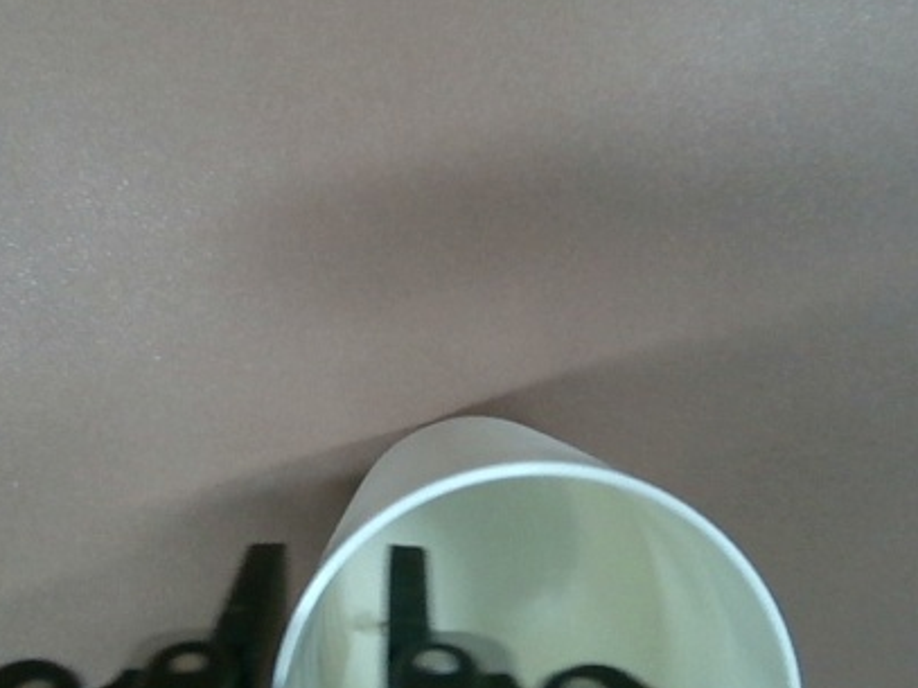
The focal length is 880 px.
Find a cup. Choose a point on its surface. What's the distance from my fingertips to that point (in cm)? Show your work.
Where the fingertips would meet: pixel (333, 629), depth: about 16.4 cm
Cup: pixel (565, 560), depth: about 20.1 cm
Ahead = object depth - fingertip depth = 20.1 - 16.4 = 3.7 cm
Right of the fingertips: about 5.1 cm
Down from the fingertips: about -0.2 cm
Total distance = sqrt(ahead^2 + right^2 + down^2) = sqrt(3.7^2 + 5.1^2 + (-0.2)^2) = 6.3 cm
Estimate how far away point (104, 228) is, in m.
0.195
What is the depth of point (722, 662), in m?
0.143
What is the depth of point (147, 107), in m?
0.194
